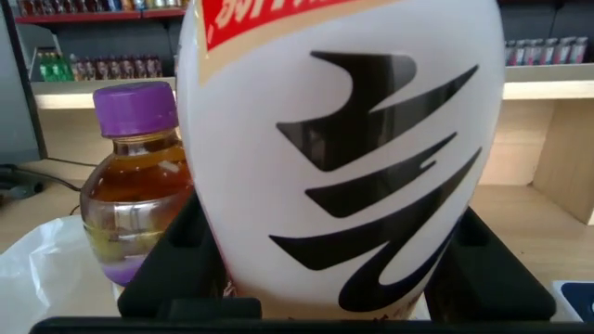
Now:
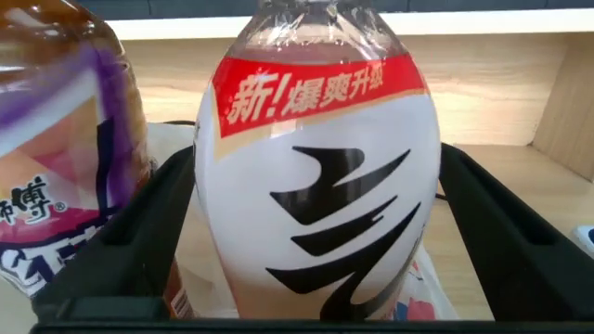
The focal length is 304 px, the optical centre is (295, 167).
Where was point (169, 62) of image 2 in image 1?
hidden
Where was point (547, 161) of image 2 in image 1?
[545, 202]
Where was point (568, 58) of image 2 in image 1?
[557, 112]
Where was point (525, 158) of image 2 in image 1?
[523, 198]
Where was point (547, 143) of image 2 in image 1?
[545, 183]
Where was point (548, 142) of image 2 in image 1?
[546, 184]
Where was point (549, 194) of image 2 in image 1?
[546, 234]
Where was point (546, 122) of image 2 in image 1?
[542, 166]
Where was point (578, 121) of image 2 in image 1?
[570, 167]
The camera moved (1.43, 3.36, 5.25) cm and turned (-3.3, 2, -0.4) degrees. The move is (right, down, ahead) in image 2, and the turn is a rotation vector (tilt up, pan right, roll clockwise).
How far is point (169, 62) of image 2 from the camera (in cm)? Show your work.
In image 1: hidden, so can't triangulate
Depth by eye ≈ 41.0 cm
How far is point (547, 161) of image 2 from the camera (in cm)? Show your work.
In image 1: (545, 202)
Lens distortion: small
Without the rotation = (545, 202) rotated by (3.3, -2, 0.4) degrees = (526, 185)
Shift in y = 185 - 161 = 24 px
Pixels from centre = 185 - 167 = 18 px
Depth = (focal length × move down - pixels from centre × move ahead) / shift = (304 × 3.36 - 18 × 5.25) / 24 = (1021.44 - 94.5) / 24 = 926.94 / 24 = 38.6 cm
